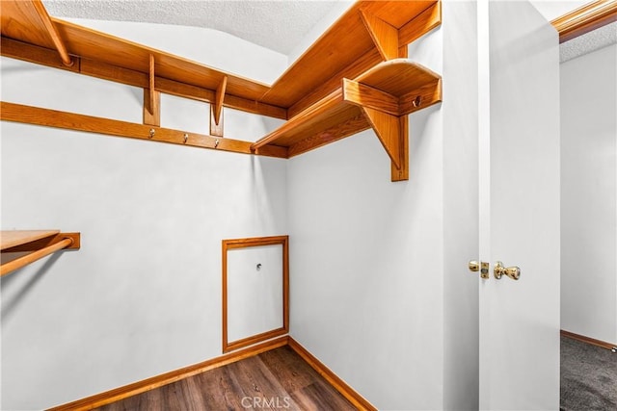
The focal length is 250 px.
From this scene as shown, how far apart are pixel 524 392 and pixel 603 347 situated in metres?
2.16

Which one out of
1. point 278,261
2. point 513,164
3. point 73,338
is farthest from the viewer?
point 278,261

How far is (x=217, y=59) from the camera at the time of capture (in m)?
2.17

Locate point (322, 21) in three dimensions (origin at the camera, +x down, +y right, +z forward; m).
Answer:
(-1.49, 0.11, 2.05)

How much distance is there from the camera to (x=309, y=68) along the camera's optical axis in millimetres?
1839

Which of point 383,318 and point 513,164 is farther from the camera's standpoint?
point 383,318

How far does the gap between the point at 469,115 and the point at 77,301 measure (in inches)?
103

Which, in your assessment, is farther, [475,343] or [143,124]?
[143,124]

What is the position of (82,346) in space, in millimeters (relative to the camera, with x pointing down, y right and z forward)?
(912, -1465, 1649)

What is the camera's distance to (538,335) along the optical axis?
4.05ft

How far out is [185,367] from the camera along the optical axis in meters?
1.98

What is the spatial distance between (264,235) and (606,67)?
11.9 feet

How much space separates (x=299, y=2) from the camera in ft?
6.25

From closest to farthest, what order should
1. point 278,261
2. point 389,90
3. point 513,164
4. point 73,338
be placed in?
1. point 513,164
2. point 389,90
3. point 73,338
4. point 278,261

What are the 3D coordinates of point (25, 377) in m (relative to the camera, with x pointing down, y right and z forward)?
(1.02, -1.67, 1.50)

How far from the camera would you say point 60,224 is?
160 cm

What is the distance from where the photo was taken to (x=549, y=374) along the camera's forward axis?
128 centimetres

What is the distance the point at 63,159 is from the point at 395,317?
226 centimetres

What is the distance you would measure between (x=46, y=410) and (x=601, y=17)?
3.64 meters

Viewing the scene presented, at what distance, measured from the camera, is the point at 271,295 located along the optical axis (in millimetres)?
2418

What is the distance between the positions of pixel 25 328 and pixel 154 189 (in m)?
1.08

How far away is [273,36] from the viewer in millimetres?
2248

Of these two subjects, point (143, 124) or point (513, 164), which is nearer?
point (513, 164)
